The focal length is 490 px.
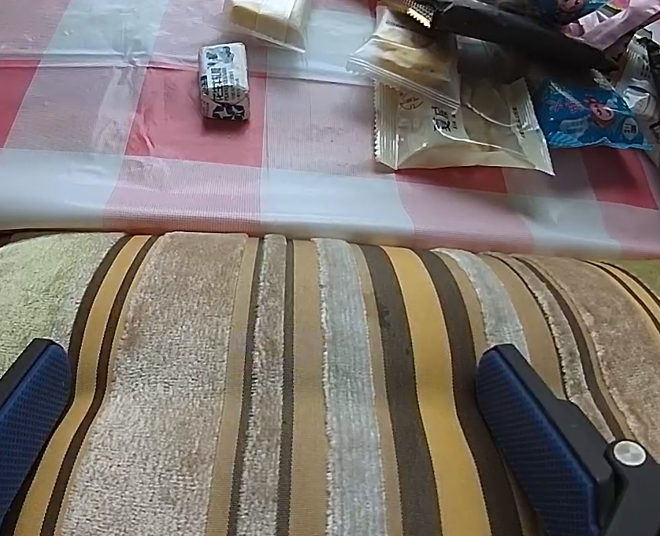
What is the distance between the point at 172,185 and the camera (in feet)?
0.58

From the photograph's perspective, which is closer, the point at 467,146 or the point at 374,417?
the point at 374,417

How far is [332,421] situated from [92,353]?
0.199 ft

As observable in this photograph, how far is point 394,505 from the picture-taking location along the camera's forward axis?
9.2 cm

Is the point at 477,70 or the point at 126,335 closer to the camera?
the point at 126,335

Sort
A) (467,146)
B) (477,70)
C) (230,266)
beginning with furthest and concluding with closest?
(477,70), (467,146), (230,266)

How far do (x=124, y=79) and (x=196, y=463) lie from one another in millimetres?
173

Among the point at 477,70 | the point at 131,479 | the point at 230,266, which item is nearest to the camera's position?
the point at 131,479

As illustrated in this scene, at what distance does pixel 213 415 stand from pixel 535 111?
0.20 m

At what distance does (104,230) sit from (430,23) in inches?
6.40

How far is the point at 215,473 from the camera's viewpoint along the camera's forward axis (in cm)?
9.2

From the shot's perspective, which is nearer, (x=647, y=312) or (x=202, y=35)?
(x=647, y=312)

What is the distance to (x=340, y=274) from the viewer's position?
0.444ft

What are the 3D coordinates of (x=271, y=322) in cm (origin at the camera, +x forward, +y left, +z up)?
(12.1, 1.4, -1.4)

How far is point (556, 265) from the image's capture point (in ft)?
0.52

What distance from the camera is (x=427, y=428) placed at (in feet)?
0.35

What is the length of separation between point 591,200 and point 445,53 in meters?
0.10

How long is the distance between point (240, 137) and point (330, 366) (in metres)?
0.12

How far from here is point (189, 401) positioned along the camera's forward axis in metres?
0.10

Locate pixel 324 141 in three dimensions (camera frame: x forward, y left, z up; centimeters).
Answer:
(20.1, 0.2, 5.3)

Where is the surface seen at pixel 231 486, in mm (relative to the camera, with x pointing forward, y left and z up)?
(91, 19, -45)

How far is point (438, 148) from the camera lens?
7.80 inches

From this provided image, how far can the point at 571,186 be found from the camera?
0.22 meters
